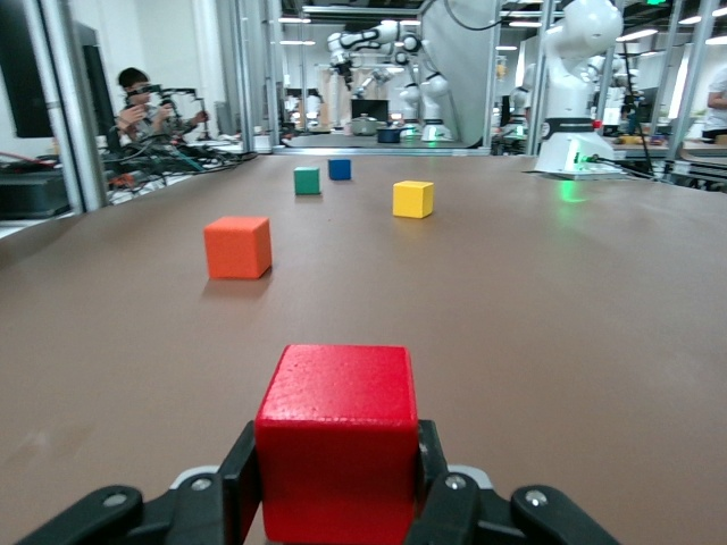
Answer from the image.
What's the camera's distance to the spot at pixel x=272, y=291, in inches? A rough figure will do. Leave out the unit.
15
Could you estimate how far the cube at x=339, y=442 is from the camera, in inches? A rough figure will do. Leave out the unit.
5
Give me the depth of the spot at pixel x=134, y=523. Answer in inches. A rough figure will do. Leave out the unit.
4
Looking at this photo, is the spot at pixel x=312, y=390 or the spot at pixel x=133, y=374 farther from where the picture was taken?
spot at pixel x=133, y=374
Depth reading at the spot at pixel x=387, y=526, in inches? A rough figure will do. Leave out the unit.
5
